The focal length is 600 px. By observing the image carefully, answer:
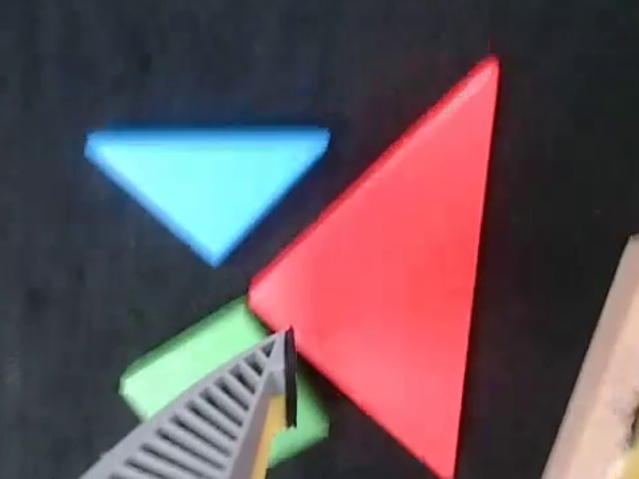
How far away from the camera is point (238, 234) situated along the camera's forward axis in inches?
5.00

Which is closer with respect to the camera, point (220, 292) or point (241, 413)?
point (241, 413)

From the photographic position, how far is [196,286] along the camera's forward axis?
5.38 inches

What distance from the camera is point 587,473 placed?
14.6cm

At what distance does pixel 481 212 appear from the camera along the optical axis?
0.128 m

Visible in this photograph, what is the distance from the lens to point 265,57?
120 mm

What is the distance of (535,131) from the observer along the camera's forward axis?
12.5cm

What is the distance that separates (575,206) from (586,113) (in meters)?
0.020

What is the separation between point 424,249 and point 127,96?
0.069 metres

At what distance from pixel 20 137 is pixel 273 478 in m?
0.100

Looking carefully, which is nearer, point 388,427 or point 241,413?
point 241,413

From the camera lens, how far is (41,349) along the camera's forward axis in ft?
0.467

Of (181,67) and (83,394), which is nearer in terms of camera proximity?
(181,67)

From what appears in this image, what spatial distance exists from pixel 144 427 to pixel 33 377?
2.54 inches

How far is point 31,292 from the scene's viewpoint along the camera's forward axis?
138 mm

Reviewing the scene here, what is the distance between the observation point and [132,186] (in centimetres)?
12.3

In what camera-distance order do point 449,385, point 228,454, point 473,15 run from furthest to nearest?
point 449,385 → point 473,15 → point 228,454

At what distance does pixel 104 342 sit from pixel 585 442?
11.6 centimetres

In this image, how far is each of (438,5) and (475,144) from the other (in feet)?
0.090

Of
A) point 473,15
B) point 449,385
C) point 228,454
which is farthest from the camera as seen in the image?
point 449,385

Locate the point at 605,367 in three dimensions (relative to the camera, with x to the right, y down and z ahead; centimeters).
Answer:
(6.6, 3.0, 13.8)

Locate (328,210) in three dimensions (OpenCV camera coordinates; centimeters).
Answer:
(0.2, -0.6, 13.0)

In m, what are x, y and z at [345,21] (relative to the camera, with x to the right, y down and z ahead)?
(0.005, -0.042, 0.118)
